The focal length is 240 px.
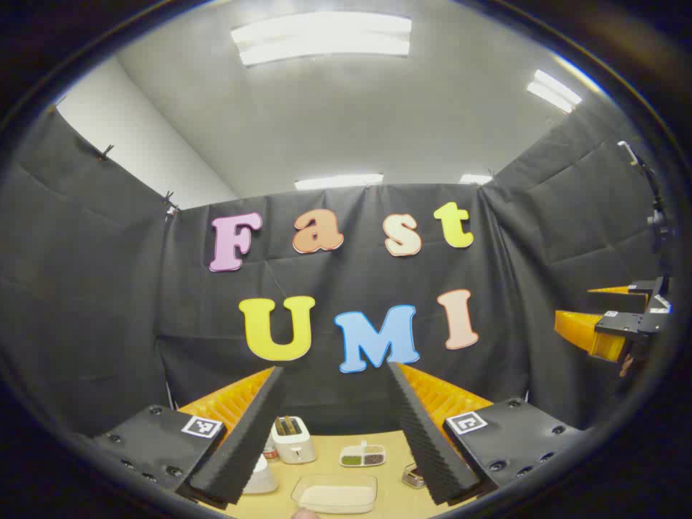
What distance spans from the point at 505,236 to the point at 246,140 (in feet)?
9.216

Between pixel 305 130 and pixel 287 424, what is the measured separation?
9.508 ft

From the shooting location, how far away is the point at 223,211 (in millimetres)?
1212

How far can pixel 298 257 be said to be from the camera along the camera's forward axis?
1.106m

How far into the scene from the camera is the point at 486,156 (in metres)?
2.465

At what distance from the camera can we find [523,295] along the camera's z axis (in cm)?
76.7

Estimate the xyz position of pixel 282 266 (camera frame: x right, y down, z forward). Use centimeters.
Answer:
(-31.2, 3.8, 109.5)

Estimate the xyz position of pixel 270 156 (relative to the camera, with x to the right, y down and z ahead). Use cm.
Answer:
(-96.0, -152.7, 260.4)

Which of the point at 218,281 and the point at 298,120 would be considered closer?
the point at 218,281

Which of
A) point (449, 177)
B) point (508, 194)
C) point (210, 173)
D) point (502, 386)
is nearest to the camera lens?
point (502, 386)

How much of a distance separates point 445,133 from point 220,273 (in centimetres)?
287.9

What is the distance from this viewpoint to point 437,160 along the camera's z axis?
2.758m

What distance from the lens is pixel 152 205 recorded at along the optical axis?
102.4 cm

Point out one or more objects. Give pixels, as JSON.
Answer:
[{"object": "wooden table", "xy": [390, 497]}, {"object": "white toaster", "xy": [293, 438]}]

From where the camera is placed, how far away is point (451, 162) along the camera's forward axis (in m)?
2.753

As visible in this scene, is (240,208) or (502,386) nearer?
(502,386)

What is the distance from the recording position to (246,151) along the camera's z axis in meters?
2.427

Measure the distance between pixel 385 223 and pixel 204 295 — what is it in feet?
3.379
